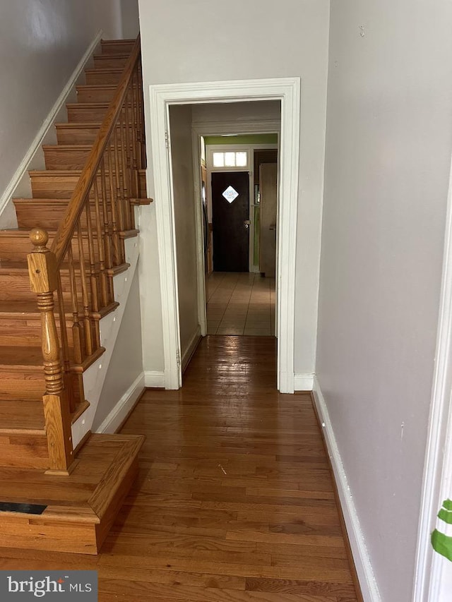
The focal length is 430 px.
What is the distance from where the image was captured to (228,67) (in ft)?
8.98

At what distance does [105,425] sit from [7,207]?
1.71 m

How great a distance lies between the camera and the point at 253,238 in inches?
325

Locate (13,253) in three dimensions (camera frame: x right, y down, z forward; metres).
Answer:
(-1.39, -0.31, 2.81)

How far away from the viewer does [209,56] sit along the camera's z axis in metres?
2.74

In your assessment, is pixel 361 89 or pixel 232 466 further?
pixel 232 466

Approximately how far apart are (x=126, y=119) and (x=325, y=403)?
2.16 m

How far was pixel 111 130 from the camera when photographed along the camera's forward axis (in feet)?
7.94

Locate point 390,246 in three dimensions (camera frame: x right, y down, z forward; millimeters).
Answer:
(481, -159, 1263)

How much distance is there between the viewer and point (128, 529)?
1.86 metres

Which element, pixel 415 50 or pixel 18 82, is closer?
pixel 415 50

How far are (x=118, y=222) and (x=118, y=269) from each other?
12.1 inches

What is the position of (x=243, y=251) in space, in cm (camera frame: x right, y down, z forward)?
(33, -96, 834)

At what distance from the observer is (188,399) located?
122 inches

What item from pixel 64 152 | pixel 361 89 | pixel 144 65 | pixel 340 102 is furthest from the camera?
pixel 64 152

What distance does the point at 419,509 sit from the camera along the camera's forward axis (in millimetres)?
997

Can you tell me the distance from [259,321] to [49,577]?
367cm

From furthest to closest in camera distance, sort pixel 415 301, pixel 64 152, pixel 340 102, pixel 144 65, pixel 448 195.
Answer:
pixel 64 152 → pixel 144 65 → pixel 340 102 → pixel 415 301 → pixel 448 195

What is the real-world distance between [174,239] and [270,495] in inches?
70.2

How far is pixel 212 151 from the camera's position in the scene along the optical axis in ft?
26.1

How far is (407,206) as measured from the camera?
112 centimetres

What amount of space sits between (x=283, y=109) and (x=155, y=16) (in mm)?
1002

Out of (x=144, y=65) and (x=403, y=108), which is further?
(x=144, y=65)
